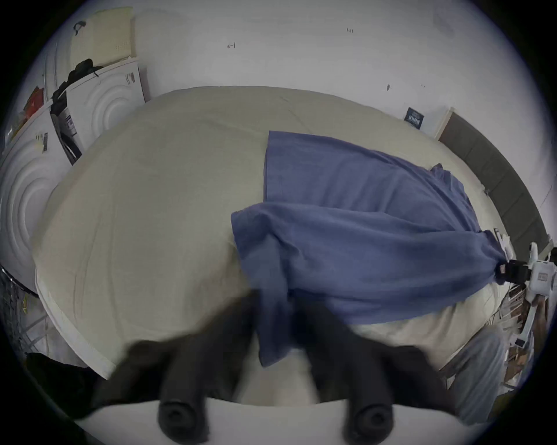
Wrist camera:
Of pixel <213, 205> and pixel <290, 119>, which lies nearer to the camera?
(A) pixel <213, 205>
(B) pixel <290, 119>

(A) pixel <213, 205>

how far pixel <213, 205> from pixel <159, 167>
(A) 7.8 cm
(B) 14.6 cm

(B) 14.6 cm

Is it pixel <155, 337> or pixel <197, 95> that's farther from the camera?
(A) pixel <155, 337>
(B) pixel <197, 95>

(B) pixel <197, 95>

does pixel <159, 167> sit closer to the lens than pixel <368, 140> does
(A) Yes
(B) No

(A) Yes

